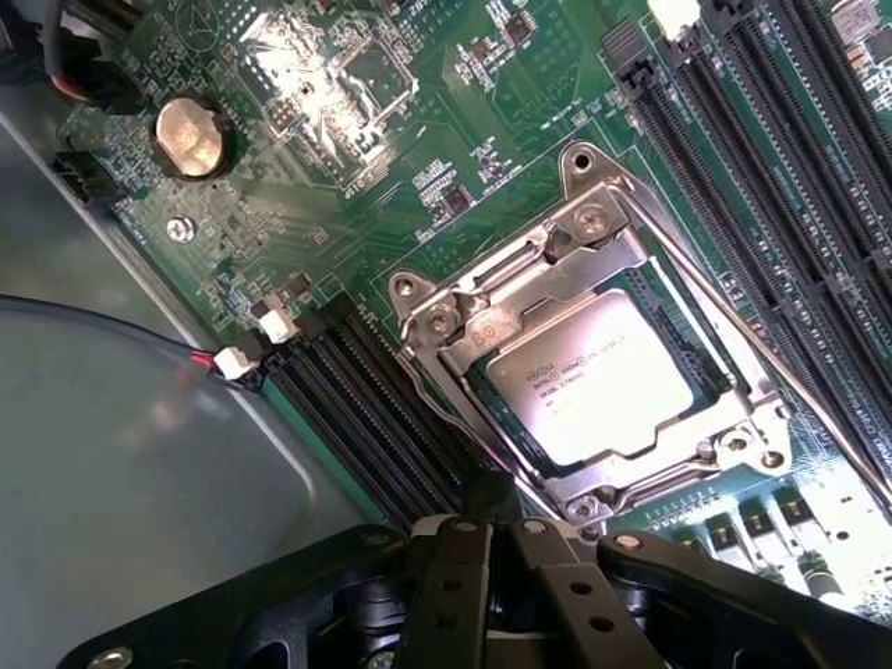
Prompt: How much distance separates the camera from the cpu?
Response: 14.3cm.

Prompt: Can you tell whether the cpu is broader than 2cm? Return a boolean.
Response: True

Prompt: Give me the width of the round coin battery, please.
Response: 2.1cm.

